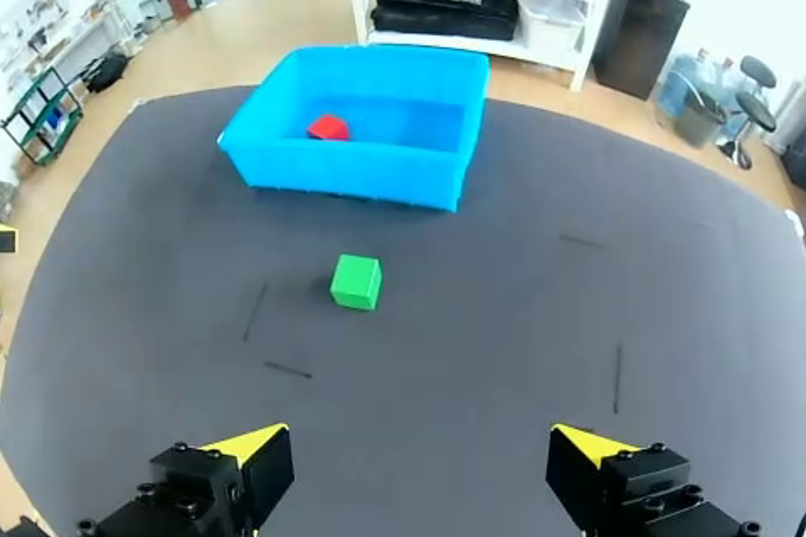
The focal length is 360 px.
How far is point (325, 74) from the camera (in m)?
0.333
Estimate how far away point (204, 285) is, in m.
0.284
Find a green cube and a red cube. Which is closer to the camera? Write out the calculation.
Green cube: at (355, 285), depth ~ 25.2 cm
Red cube: at (328, 127), depth ~ 30.8 cm
Comparison: 25.2 < 30.8
Closer to the camera: green cube
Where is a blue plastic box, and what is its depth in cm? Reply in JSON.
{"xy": [411, 101], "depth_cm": 35.8}
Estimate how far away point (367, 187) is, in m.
0.295
